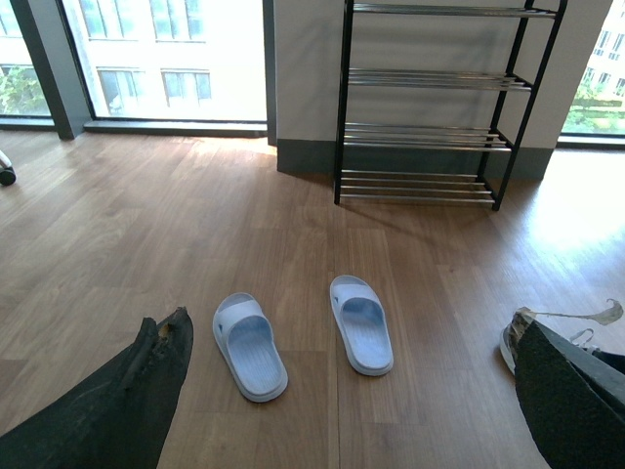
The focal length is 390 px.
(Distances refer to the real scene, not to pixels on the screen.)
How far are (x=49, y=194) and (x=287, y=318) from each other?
98.2cm

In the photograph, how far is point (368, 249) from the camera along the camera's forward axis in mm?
983

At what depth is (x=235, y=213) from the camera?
114.3 cm

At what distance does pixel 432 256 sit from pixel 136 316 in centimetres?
68.4

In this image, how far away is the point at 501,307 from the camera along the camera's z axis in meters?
0.81

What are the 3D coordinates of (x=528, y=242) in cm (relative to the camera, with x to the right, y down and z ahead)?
(56.4, 0.8, 100.6)

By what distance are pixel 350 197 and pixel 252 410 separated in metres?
0.75

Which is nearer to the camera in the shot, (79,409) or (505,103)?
(79,409)

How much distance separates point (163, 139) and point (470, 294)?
1.42 meters

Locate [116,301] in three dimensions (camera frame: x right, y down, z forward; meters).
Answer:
(-0.415, 0.131, 0.824)

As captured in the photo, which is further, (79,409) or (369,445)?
(369,445)

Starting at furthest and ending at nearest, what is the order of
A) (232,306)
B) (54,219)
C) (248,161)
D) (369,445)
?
(248,161), (54,219), (232,306), (369,445)

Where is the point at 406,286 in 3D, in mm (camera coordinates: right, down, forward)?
(211, 104, 866)

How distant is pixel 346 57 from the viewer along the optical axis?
39.70 inches

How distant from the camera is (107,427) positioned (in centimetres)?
6.7

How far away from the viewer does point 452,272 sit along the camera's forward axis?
908 millimetres

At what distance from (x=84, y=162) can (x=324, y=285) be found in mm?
1167

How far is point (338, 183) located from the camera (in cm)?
120.6

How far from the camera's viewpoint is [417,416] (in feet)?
2.04

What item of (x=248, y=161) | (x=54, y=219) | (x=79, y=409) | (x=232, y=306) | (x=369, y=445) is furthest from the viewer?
(x=248, y=161)

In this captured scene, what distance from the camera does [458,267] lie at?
3.024ft

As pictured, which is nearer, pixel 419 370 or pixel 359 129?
pixel 419 370
